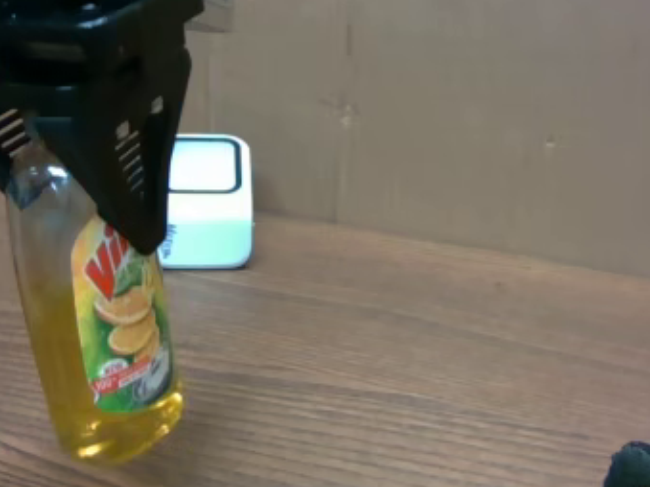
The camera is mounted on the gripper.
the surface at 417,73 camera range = 58.1 centimeters
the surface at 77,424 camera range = 25.7 centimeters
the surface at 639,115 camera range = 54.2 centimeters
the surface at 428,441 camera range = 37.1 centimeters
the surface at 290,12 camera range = 59.1 centimeters
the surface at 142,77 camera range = 20.1 centimeters
